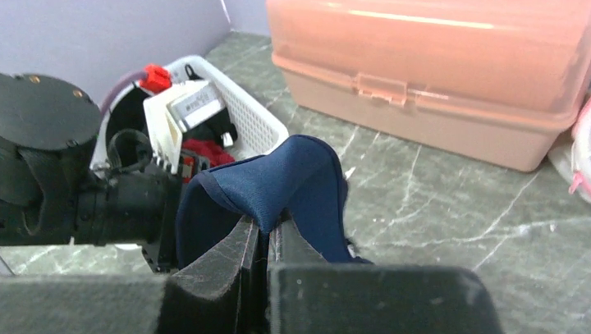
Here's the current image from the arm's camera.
**Question:** Estimate the camera's range to the spot at pixel (1, 75).
A: 636 millimetres
B: 182 millimetres
C: 341 millimetres
D: 1187 millimetres
**Answer:** B

**Question:** Need depth of the spot at pixel (262, 3) from the camera.
A: 467 millimetres
B: 268 millimetres
C: 154 millimetres
D: 814 millimetres
**Answer:** D

**Question:** How far is it from the spot at pixel (256, 107) over to the spot at pixel (262, 3)?
A: 400 millimetres
B: 200 millimetres
**Answer:** A

